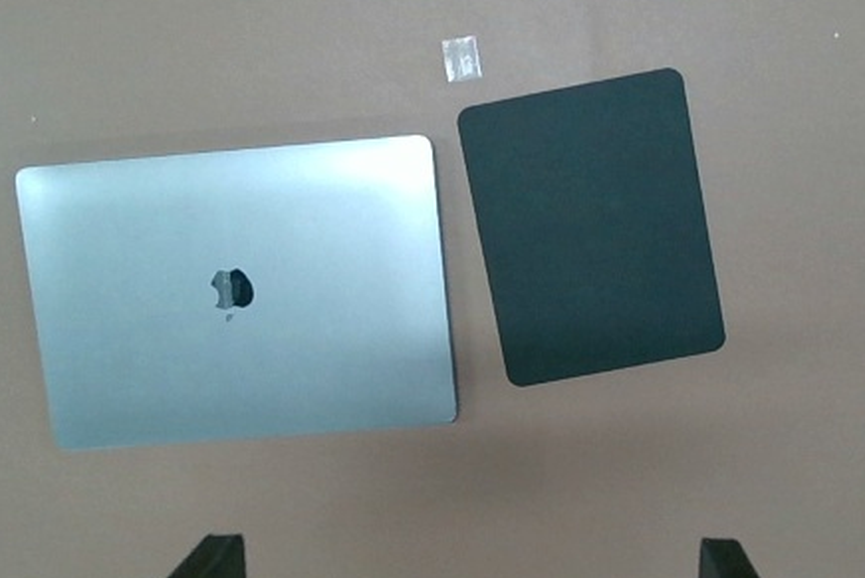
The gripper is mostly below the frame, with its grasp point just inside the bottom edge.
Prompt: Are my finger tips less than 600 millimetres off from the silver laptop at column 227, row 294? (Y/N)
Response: Y

